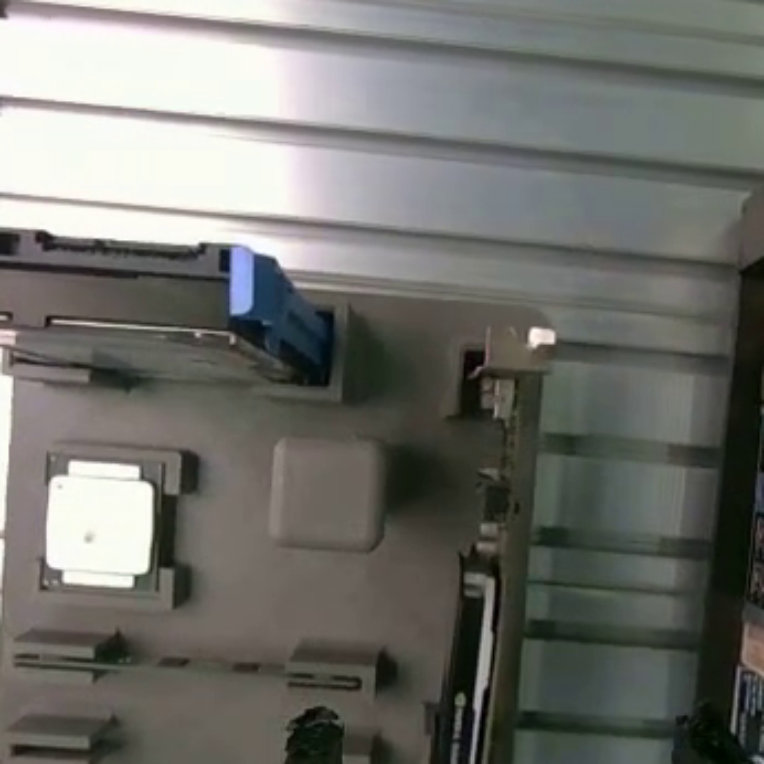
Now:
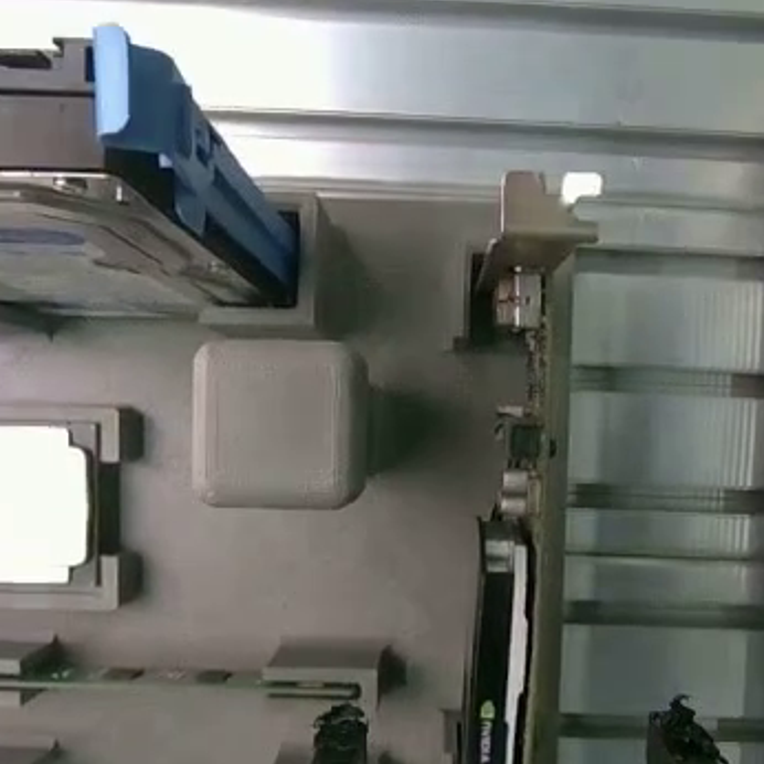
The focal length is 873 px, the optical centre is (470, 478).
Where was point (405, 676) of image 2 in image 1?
[396, 674]
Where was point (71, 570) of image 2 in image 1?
[136, 578]
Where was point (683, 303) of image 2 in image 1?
[631, 387]
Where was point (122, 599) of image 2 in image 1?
[175, 602]
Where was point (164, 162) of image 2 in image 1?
[265, 323]
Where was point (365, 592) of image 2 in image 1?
[367, 606]
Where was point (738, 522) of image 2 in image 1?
[667, 563]
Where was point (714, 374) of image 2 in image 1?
[654, 444]
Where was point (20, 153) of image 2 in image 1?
[174, 316]
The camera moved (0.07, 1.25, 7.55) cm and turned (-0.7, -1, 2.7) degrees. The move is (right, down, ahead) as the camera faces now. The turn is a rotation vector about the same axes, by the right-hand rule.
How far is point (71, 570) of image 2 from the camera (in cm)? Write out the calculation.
Match in image 1: (136, 578)
Lens distortion: small
Corrected for the turn = (136, 578) rotated by (0.7, 1, -2.7) degrees = (159, 582)
Shift in x = 159 - 71 = 88 px
Pixels from centre = 159 - 470 = -311 px
Depth = (focal length * move right - pixels from centre * move ahead) / shift = (873 * 0.07 - (-311) * 7.55) / 88 = (61.11 - (-2348.05)) / 88 = 2409.16 / 88 = 27.4 cm
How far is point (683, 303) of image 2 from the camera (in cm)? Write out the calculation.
Match in image 1: (631, 387)
Lens distortion: small
Corrected for the turn = (631, 387) rotated by (0.7, 1, -2.7) degrees = (642, 368)
Shift in y = 368 - 303 = 65 px
Pixels from centre = 368 - 478 = -110 px
Depth = (focal length * move down - pixels from centre * move ahead) / shift = (873 * 1.25 - (-110) * 7.55) / 65 = (1091.25 - (-830.5)) / 65 = 1921.75 / 65 = 29.6 cm
